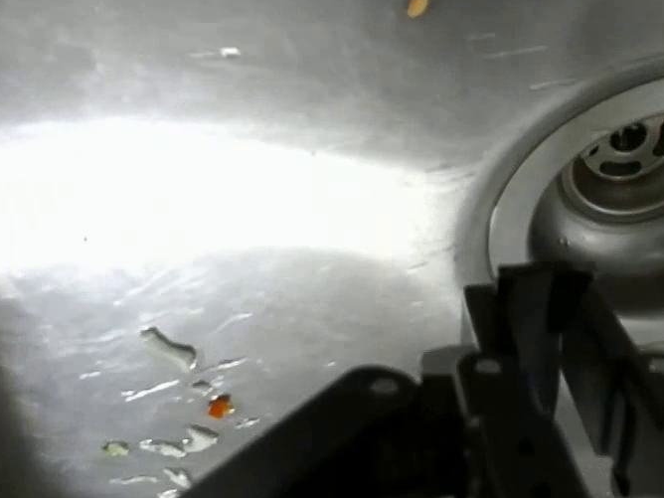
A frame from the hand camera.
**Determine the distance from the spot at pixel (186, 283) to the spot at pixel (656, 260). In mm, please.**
The distance is about 137 mm.

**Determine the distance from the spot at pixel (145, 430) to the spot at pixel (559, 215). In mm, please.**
The distance is about 166 mm.

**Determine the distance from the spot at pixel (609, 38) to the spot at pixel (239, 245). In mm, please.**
The distance is about 108 mm.

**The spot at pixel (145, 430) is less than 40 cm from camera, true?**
yes

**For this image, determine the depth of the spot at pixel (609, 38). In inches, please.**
Depth: 6.2 in.

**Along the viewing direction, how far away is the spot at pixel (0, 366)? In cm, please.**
Close to 24.6 cm.

